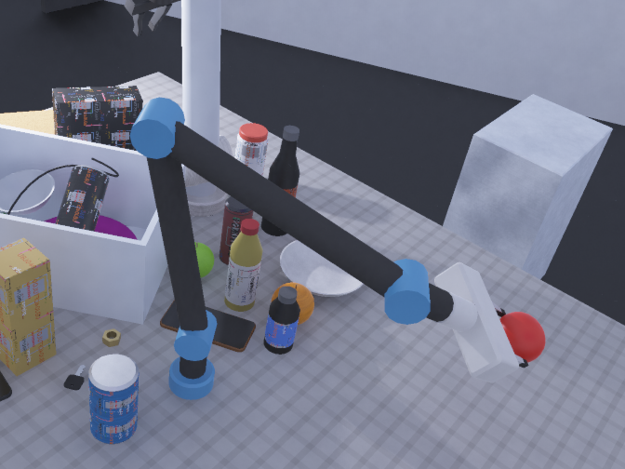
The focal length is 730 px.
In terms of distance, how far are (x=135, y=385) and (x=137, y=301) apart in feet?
0.77

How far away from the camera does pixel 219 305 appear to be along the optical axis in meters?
1.30

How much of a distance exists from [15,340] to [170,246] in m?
0.30

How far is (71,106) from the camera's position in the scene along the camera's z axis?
53.86 inches

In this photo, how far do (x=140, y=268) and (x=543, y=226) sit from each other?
58.41 inches

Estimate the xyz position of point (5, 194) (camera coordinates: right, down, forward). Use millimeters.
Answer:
(-558, -72, 1322)

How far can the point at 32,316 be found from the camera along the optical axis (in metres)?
1.06

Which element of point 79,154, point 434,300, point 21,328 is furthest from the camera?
point 79,154

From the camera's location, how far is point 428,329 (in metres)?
1.34

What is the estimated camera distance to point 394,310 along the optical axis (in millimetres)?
845

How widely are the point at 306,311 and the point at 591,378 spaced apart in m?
0.52

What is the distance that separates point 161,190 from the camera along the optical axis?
0.91 metres

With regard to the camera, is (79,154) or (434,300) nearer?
(434,300)

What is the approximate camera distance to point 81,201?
1246mm

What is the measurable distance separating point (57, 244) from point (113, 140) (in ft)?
1.19

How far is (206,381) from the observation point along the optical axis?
1112 millimetres

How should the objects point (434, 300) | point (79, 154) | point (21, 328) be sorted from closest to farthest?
point (434, 300) < point (21, 328) < point (79, 154)

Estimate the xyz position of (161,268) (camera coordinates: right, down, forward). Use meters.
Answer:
(-0.269, 0.060, 1.299)

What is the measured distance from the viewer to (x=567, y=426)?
1207 millimetres

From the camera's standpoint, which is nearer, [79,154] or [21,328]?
[21,328]

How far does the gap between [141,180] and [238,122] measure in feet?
1.70

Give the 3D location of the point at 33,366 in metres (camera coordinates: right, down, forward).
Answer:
(-0.428, 0.202, 1.120)
